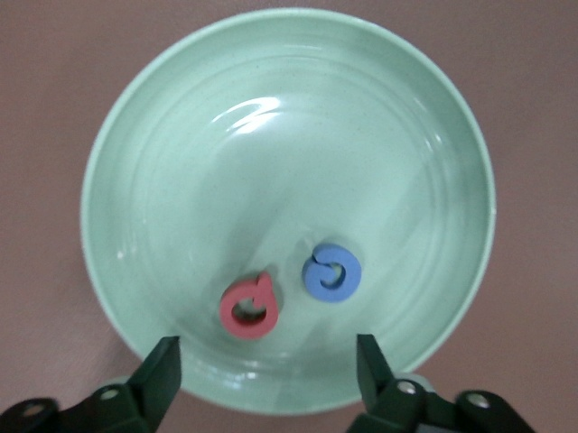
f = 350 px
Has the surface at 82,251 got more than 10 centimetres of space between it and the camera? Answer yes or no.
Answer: Yes.
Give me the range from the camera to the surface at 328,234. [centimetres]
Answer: Around 19.0 centimetres.
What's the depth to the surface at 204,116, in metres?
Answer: Around 0.172 metres.
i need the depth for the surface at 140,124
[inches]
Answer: Around 6.4 inches.
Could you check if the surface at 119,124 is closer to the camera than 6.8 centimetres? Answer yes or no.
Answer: No.
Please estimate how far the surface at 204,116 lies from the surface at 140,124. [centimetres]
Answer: Around 3.0 centimetres.
